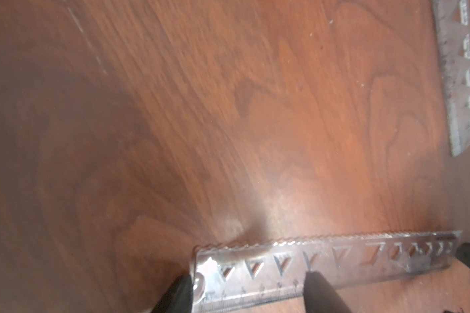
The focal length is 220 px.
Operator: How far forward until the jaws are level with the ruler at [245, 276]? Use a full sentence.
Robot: Depth-wise, along the approach, the ruler at [245, 276] lies in front of the fingers by 8 millimeters.
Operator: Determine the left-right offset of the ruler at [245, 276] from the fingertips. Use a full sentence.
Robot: Taken left-right from the claw, the ruler at [245, 276] is located 3 millimeters to the left.
